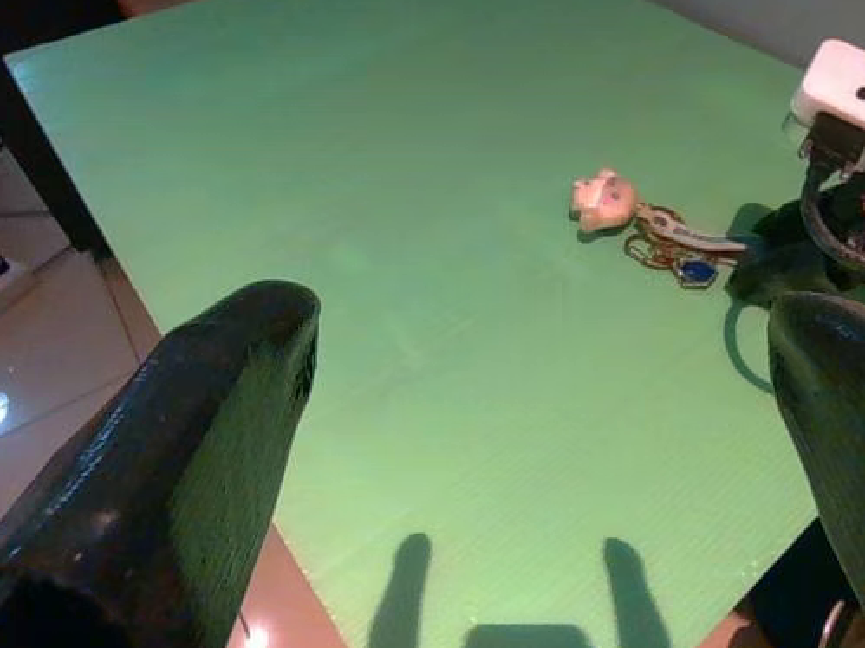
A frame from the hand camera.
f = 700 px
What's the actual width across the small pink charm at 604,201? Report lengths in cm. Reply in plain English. The small pink charm at 604,201 is approximately 3.5 centimeters in width.
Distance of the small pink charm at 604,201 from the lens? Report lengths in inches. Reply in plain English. The small pink charm at 604,201 sits 15.3 inches from the camera.
